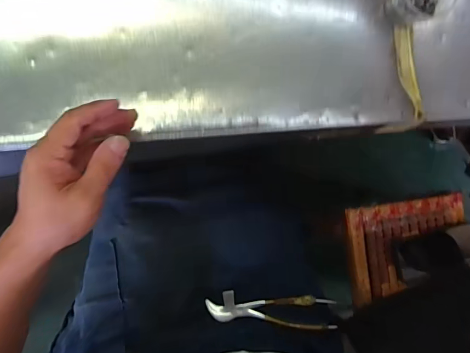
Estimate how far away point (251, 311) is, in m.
0.548
